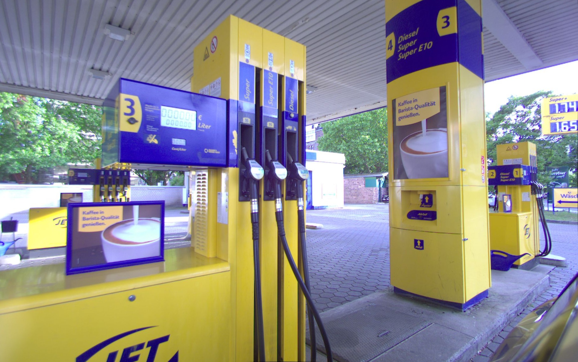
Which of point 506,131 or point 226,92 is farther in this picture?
point 506,131

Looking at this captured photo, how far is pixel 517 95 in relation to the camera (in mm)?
22656

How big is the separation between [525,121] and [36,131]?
45.3 m

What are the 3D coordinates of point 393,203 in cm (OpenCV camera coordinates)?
(137, 32, 379)

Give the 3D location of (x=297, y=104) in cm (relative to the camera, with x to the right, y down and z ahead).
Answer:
(8, -46, 198)

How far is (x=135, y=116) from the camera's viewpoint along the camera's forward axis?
124cm

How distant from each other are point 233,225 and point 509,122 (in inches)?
920

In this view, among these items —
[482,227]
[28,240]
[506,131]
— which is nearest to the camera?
[482,227]

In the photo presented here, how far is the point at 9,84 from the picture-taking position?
9691 millimetres

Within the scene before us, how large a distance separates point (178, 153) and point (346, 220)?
47.5ft

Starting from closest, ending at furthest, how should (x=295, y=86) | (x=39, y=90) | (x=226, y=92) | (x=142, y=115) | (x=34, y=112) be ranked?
(x=142, y=115)
(x=226, y=92)
(x=295, y=86)
(x=39, y=90)
(x=34, y=112)

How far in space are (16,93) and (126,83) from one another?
1214 cm

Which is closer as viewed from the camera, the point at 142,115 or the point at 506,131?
the point at 142,115

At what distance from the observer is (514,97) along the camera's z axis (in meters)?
22.8

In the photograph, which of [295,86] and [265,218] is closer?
[295,86]

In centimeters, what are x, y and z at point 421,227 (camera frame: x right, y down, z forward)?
(564, 199, 1233)

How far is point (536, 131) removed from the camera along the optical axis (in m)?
21.6

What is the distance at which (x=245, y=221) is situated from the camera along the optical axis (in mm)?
13989

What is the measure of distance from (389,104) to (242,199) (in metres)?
17.5

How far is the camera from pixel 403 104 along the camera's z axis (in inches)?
144

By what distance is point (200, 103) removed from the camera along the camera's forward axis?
1.55 meters

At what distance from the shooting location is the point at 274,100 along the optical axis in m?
1.56

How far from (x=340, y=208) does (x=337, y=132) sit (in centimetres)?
1822
